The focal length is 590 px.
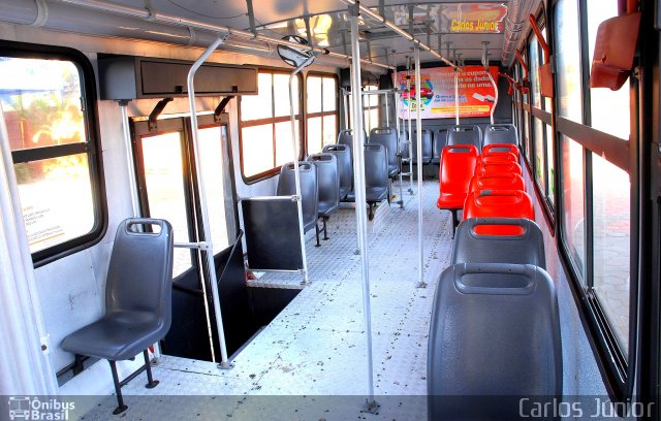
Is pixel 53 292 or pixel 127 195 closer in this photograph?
pixel 53 292

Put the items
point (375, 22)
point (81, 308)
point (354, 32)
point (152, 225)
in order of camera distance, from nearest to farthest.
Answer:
point (354, 32) → point (81, 308) → point (152, 225) → point (375, 22)

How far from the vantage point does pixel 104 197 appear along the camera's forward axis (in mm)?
3939

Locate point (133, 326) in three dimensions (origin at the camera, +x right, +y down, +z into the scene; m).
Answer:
(-1.23, 0.73, 3.67)

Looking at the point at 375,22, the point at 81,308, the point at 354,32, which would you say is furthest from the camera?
the point at 375,22

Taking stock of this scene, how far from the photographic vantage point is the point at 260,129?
6898 millimetres

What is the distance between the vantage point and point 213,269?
12.8 ft

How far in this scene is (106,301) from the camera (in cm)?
390

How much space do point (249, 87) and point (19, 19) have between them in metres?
2.64

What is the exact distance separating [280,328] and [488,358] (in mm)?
2581

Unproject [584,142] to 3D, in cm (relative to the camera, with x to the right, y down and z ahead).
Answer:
(91, -24, 211)

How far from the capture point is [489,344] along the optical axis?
2186 mm

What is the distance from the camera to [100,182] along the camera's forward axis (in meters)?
3.91

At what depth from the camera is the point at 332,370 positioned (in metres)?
3.83

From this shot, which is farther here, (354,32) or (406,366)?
(406,366)

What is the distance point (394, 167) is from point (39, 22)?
752cm

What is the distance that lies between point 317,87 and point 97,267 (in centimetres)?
613

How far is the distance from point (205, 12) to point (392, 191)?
660 cm

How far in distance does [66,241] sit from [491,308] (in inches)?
106

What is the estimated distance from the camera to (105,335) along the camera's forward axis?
11.7 feet

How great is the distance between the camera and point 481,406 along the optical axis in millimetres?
2188

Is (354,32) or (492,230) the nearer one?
(354,32)

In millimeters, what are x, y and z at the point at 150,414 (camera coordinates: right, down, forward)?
(-1071, 1213, 3486)
